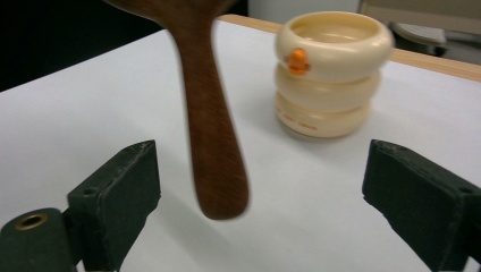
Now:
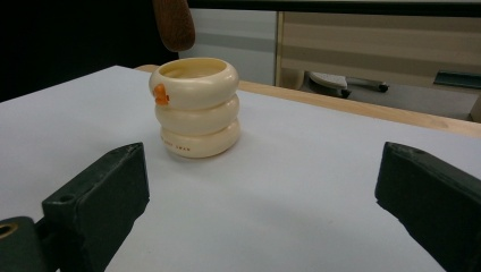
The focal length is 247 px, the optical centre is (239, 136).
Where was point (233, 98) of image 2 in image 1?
[375, 70]
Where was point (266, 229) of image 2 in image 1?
hidden
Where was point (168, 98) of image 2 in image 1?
[307, 67]
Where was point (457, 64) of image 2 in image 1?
out of view
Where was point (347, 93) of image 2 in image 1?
[442, 51]
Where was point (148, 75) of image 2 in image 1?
[235, 29]
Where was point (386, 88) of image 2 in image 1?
out of view
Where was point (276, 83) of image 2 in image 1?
hidden
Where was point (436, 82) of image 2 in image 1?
out of view
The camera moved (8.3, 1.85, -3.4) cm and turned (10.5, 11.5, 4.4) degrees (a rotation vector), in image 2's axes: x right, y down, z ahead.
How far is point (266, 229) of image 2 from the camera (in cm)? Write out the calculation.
In image 1: hidden, so can't triangulate
Estimated depth ≈ 21.5 cm
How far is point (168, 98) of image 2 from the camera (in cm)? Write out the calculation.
In image 1: (307, 67)
Lens distortion: small
Corrected for the turn = (307, 67) rotated by (-10.5, -11.5, -4.4) degrees = (251, 113)
Shift in x = 251 − 168 = 83 px
Pixels from centre = 251 − 239 = 12 px
Depth = (focal length × move right − pixels from centre × move ahead) ÷ shift = (247 × 8.3 − 12 × (-3.4)) ÷ 83 = (2050.1 − (-40.8)) ÷ 83 = 2090.9 ÷ 83 = 25.2 cm
